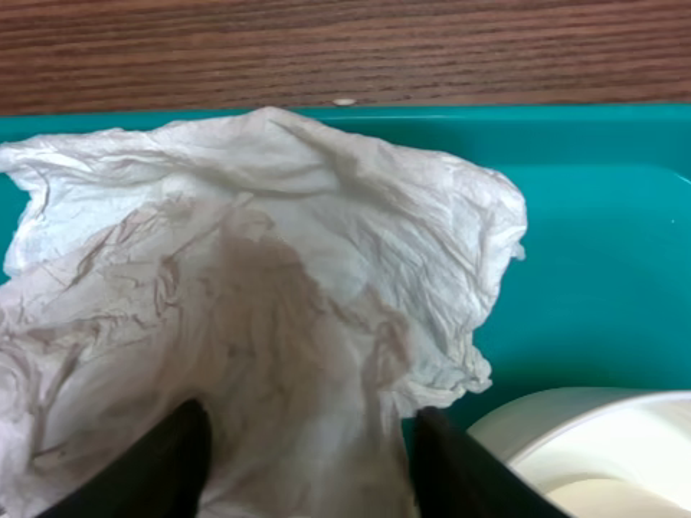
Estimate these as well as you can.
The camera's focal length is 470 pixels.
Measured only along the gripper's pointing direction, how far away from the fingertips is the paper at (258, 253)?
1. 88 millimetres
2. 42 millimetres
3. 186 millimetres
2.
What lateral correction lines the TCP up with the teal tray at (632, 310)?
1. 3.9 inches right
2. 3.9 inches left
1.
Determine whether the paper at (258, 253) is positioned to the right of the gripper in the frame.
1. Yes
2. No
2.
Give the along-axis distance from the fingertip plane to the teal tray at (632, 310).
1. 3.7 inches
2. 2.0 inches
2.
